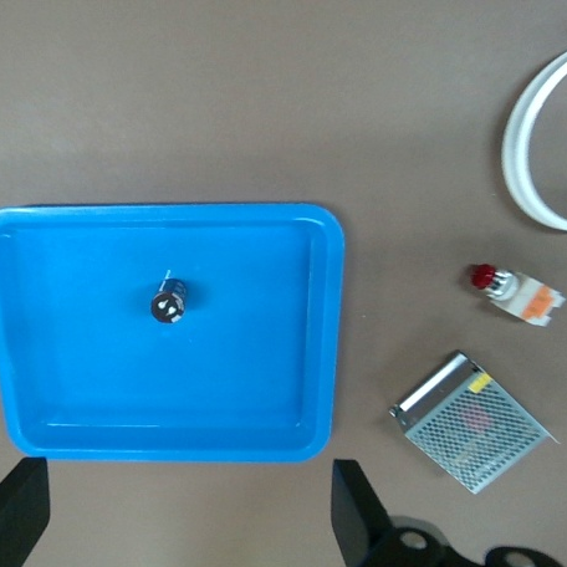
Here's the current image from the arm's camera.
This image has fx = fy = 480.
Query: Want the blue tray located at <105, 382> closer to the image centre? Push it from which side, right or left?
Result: Left
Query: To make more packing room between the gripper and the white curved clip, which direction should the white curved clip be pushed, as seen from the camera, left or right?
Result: Right
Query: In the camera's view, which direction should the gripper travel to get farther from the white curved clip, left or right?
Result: Left
